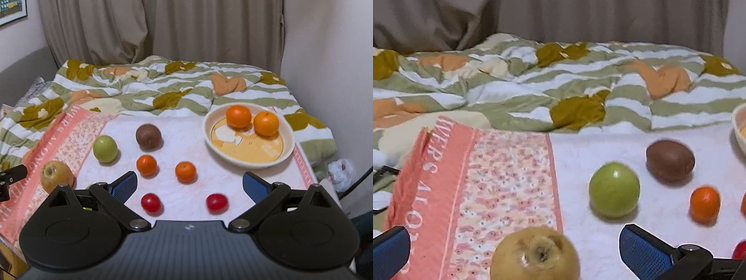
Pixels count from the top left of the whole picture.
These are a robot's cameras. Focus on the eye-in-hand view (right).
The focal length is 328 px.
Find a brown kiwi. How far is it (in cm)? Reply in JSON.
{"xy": [670, 160], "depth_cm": 33.9}
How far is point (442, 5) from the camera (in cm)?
125.0
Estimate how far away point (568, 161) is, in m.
0.41
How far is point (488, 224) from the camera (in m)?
0.33
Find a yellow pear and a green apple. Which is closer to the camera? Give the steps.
Yellow pear: pixel (535, 276), depth ≈ 22.0 cm
Green apple: pixel (613, 189), depth ≈ 30.4 cm
Depths: 22.0 < 30.4
Answer: yellow pear
